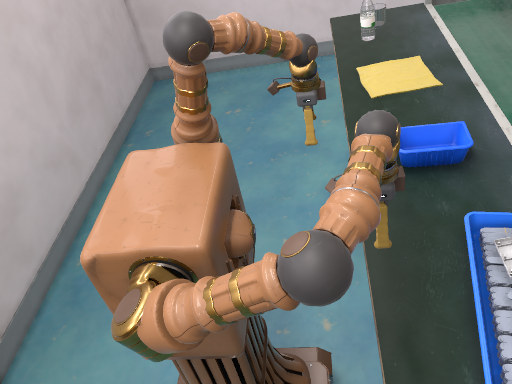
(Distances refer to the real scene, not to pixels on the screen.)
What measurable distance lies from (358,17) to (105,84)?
70.42 inches

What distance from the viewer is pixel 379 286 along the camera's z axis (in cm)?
104.8

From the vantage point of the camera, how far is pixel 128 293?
0.73 metres

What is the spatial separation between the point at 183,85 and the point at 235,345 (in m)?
0.53

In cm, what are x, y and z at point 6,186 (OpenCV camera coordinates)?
(-116.5, -2.6, 208.3)

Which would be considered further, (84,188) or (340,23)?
(84,188)

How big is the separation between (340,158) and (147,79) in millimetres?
2010

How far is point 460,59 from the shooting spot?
5.797ft

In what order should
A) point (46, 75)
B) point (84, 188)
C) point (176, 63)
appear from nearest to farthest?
point (176, 63)
point (46, 75)
point (84, 188)

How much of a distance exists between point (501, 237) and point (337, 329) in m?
0.93

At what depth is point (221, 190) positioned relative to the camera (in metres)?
0.86

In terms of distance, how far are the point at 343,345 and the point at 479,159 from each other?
2.913 ft

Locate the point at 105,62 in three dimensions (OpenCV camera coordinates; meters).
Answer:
(-1.061, -0.913, 3.147)

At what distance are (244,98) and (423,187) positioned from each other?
2344 millimetres

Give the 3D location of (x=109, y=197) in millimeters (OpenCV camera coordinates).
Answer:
(-288, 11, 877)

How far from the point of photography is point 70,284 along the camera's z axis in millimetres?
2292

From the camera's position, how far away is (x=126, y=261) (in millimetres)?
768

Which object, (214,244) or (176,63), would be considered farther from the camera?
(176,63)

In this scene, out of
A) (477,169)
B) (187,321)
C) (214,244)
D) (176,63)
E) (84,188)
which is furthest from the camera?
(84,188)

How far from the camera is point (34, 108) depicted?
2.34m

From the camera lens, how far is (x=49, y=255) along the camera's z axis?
232.2cm

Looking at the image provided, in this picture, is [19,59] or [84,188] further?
[84,188]

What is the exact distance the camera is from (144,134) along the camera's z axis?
3306mm
